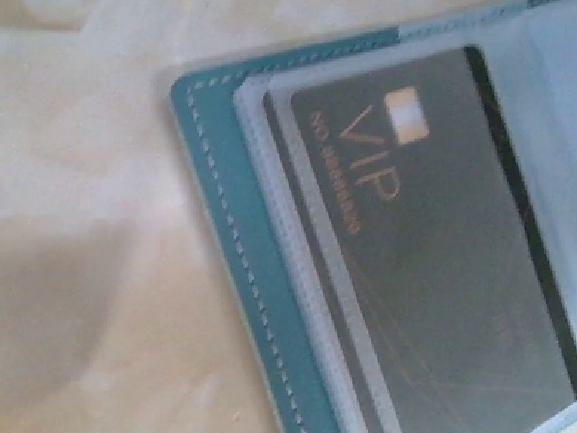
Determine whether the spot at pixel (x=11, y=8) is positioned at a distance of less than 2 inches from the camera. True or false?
False
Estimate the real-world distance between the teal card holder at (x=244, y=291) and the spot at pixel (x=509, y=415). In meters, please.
Approximately 0.068 meters.
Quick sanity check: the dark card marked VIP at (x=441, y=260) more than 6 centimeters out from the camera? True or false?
True
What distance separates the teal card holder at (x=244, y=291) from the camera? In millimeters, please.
Looks like 113 millimeters.
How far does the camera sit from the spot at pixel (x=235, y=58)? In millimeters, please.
It's 126 millimeters away.
